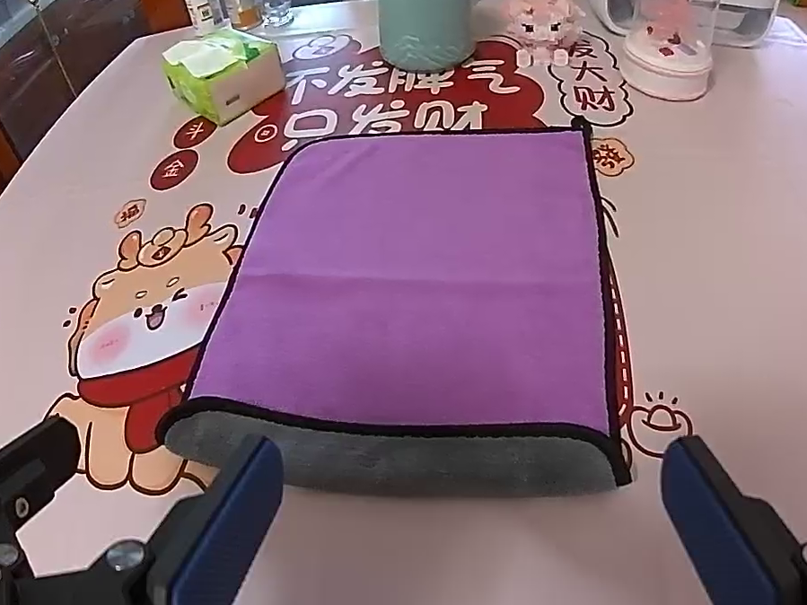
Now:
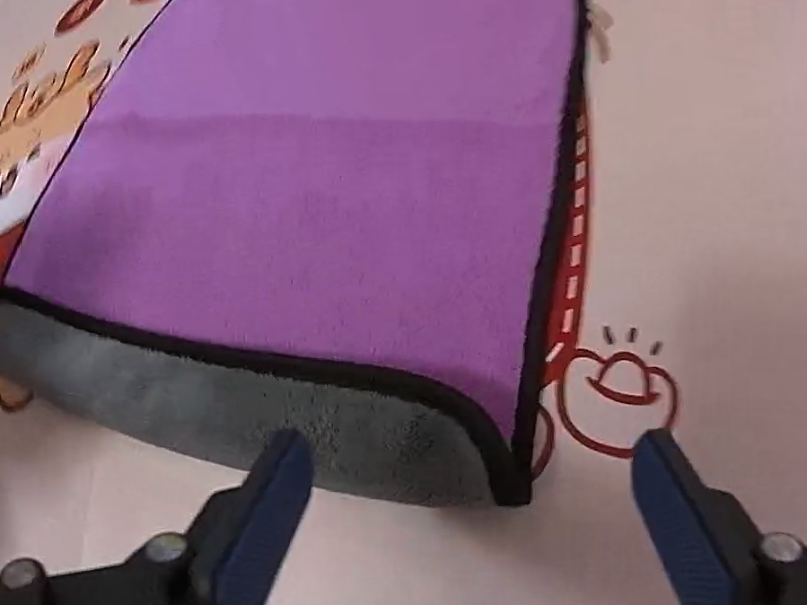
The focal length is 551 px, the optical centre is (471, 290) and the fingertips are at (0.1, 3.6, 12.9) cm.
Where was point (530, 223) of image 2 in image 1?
[595, 342]
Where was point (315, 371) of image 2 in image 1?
[497, 431]
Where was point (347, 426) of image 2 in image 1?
[530, 457]
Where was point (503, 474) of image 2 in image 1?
[618, 469]
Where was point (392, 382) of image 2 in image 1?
[551, 430]
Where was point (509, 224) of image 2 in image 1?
[584, 343]
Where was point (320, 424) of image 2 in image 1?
[513, 458]
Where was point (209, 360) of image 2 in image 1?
[424, 435]
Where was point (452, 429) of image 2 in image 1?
[590, 449]
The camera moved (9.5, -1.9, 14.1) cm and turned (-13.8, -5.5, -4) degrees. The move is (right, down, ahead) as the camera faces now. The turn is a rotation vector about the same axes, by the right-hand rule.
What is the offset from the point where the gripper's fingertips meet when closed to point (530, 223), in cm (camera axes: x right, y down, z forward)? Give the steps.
Same point in image 1: (595, 342)
Lens distortion: small
Without the rotation = (595, 342) rotated by (13.8, 5.5, 4) degrees = (653, 219)
Disparity in x = 653 − 530 = 123 px
Pixels from centre = 653 − 471 = 182 px
Depth = (focal length × move right − pixels from centre × move ahead) ÷ disparity = (551 × 9.5 − 182 × 14.1) ÷ 123 = (5234.5 − 2566.2) ÷ 123 = 2668.3 ÷ 123 = 21.7 cm
Right of the camera = (x − centre x) × depth ÷ focal length = (530 − 471) × 21.7 ÷ 551 = 2.3 cm
Down from the camera = (y − centre y) × depth ÷ focal length = (223 − 290) × 21.7 ÷ 551 = -2.6 cm
Offset = (right, down, depth) − fingertips = (2.3, -2.6, 21.7) − (0.1, 3.6, 12.9) = (2.2, -6.2, 8.8) cm
Would closing now pinch that exact spot? no
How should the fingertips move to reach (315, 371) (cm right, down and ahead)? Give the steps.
Same point in image 1: (497, 431)
Lens distortion: small
Without the rotation = (497, 431) rotated by (13.8, 5.5, 4) degrees = (544, 299)
Disparity in x = 544 − 315 = 229 px
Pixels from centre = 544 − 471 = 73 px
Depth = (focal length × move right − pixels from centre × move ahead) ÷ disparity = (551 × 9.5 − 73 × 14.1) ÷ 229 = (5234.5 − 1029.3) ÷ 229 = 4205.2 ÷ 229 = 18.4 cm
Right of the camera ≈ -5.4 cm
Down from the camera ≈ 2.8 cm
Offset = (right, down, depth) − fingertips = (-5.4, 2.8, 18.4) − (0.1, 3.6, 12.9) = (-5.5, -0.8, 5.5) cm
Would closing now pinch that exact spot? no
